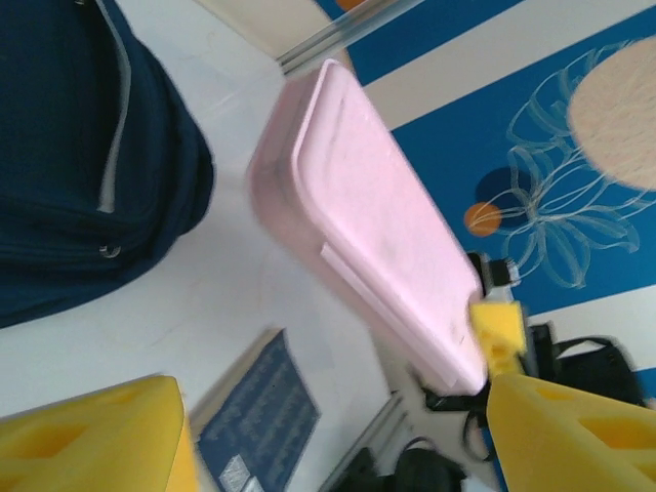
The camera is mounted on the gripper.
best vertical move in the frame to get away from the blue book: up
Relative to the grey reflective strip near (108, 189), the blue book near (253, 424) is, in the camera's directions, 2.4 inches right, 8.5 inches down and 6.1 inches forward.
